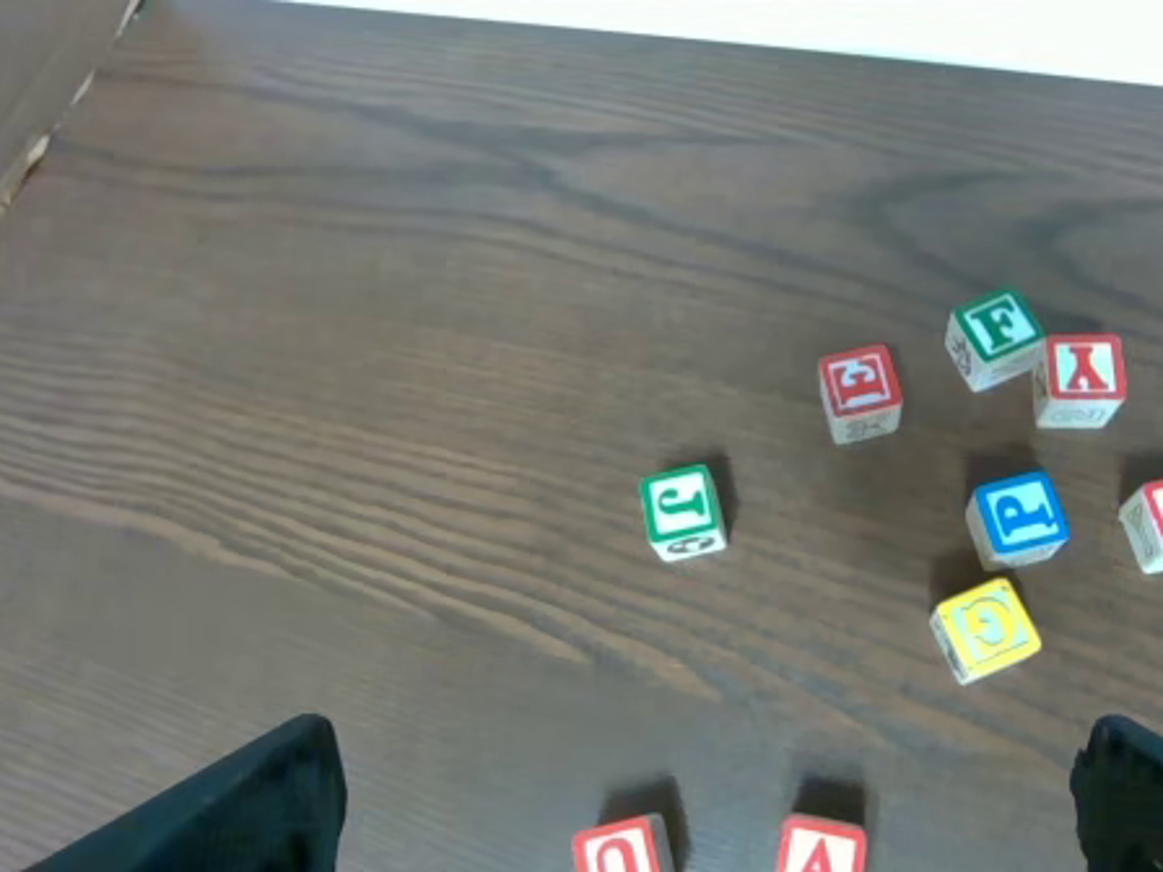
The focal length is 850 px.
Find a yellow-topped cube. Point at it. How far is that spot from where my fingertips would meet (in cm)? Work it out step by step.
Where the fingertips would meet: at (693, 766), depth ≈ 9.5 cm
Yellow-topped cube: at (982, 621), depth ≈ 32.3 cm
Ahead = object depth - fingertip depth = 32.3 - 9.5 = 22.8 cm
Right of the fingertips ≈ 10.8 cm
Down from the fingertips ≈ 2.5 cm
Straight-line distance = √(ahead² + right² + down²) = √(22.8² + 10.8² + 2.5²) = 25.4 cm
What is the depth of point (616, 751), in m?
0.356
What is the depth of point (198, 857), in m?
0.074
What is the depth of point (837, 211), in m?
0.432
